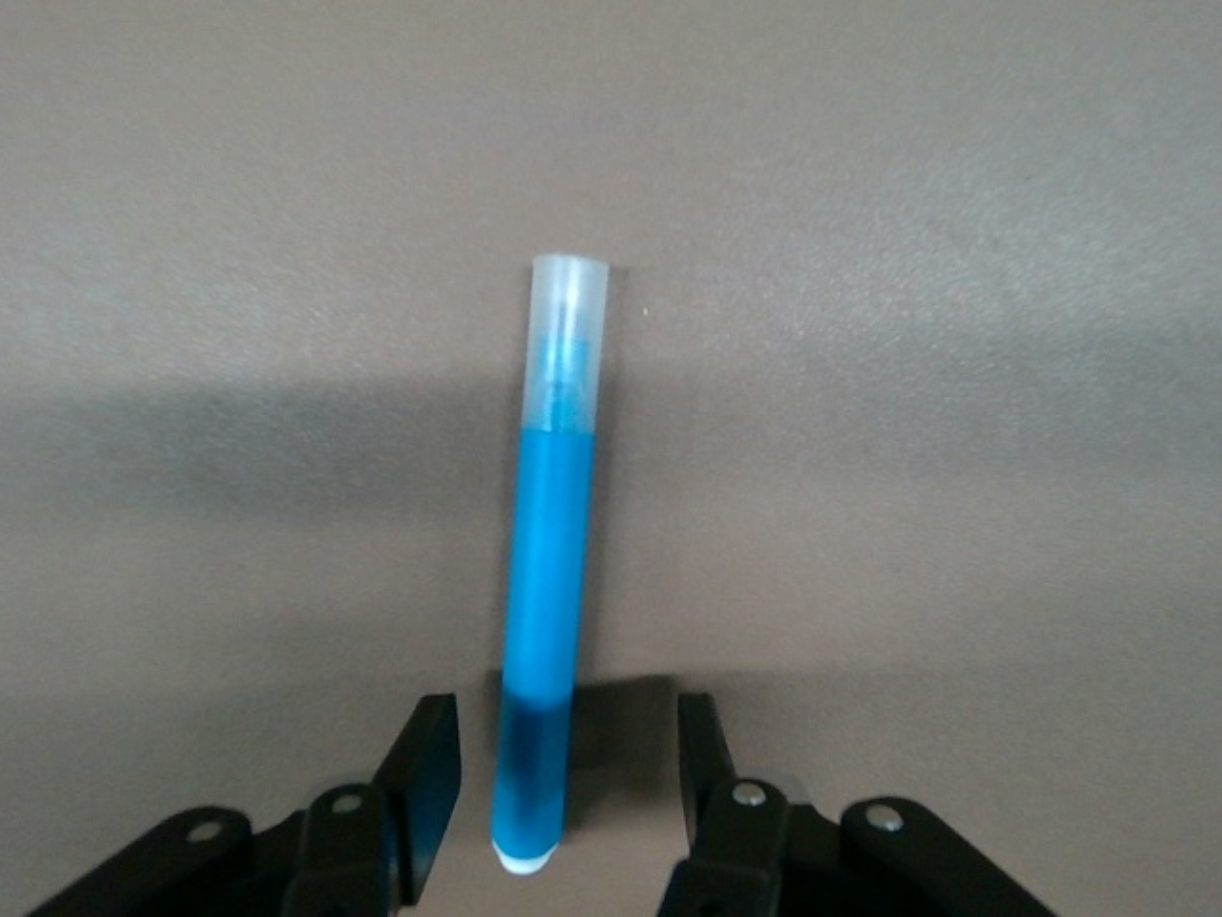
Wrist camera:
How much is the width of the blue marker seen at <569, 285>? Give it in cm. roughly 1.4 cm
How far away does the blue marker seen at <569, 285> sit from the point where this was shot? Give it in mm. roughly 142 mm
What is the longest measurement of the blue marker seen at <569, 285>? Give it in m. roughly 0.127 m
